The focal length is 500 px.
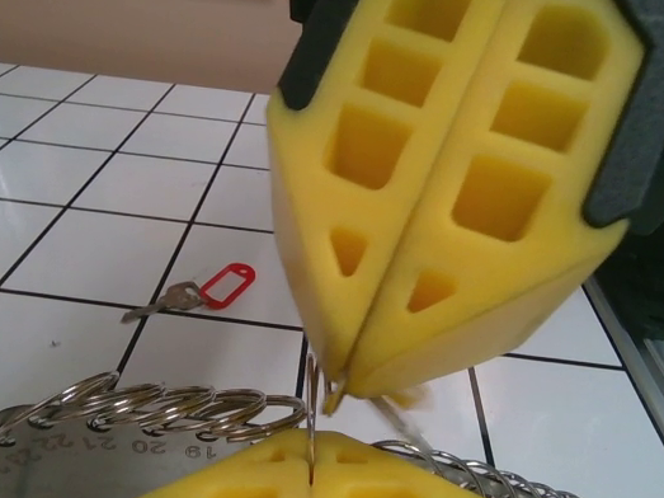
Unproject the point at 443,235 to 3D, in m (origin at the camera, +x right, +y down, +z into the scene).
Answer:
(0.014, -0.002, 0.066)

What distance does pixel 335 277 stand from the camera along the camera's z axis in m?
0.066

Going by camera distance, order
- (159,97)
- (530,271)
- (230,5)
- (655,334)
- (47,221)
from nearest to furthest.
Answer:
(530,271), (655,334), (47,221), (159,97), (230,5)

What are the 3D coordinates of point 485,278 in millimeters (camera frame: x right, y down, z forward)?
(19, 4, 64)

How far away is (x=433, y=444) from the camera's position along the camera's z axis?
256 millimetres

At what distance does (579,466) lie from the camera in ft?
0.842

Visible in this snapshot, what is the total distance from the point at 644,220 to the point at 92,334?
276 mm

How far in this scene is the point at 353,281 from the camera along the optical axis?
0.214 ft

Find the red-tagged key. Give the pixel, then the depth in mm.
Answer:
[203,291], 326 mm

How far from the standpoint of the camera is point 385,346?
0.063 m

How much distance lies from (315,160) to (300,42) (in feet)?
0.062

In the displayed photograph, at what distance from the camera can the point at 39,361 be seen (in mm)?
265

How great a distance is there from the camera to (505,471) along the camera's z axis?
247 millimetres

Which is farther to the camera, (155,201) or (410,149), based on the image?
(155,201)

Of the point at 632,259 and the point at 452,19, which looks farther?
the point at 632,259

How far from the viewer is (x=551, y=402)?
11.38 inches

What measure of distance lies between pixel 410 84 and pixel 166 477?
0.218 meters

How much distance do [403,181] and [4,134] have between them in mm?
529

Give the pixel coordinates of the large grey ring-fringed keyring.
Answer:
[28,474]
